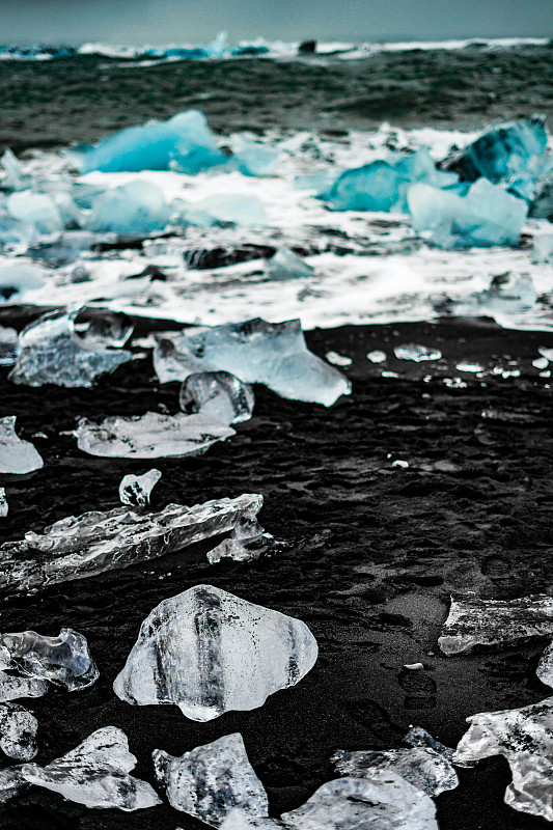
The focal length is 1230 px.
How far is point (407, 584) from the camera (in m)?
3.904
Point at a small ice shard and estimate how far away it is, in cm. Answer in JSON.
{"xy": [215, 654], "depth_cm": 345.3}
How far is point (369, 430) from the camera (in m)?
4.771
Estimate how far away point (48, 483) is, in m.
4.395
